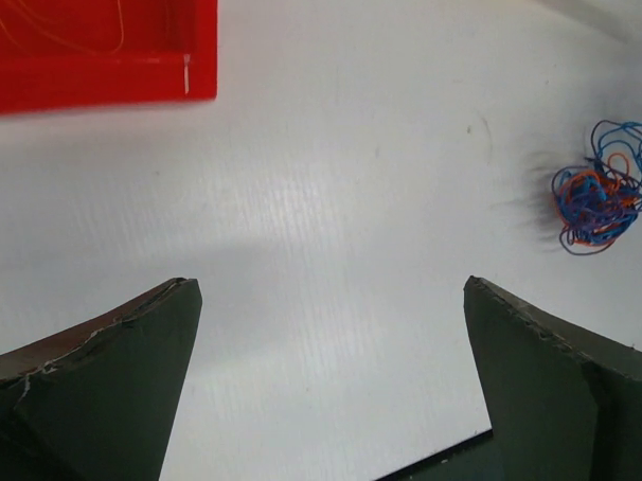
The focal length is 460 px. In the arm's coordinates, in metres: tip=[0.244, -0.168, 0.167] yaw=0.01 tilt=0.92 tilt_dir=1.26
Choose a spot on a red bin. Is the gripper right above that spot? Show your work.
Red bin: at (30, 41)
Spot straight below the gripper: (245, 257)
Error right in the image ≈ -0.111 m
Error up in the image ≈ 0.113 m
Image right, in the arm's axes = (cos(yaw), sin(yaw)) = (cos(0.01), sin(0.01)) = (1.000, 0.010)
Image up, in the arm's axes = (-sin(yaw), cos(yaw)) = (-0.010, 1.000)
Move = error right · image right + error up · image up = -0.111 · (1.000, 0.010) + 0.113 · (-0.010, 1.000) = (-0.112, 0.112) m
New position = tip + move = (0.244, -0.168) + (-0.112, 0.112) = (0.132, -0.056) m
Distance to move = √((-0.112)² + 0.112²) = 0.158 m
Lined up (within 0.02 m)? 0.158 ≥ 0.02, so no
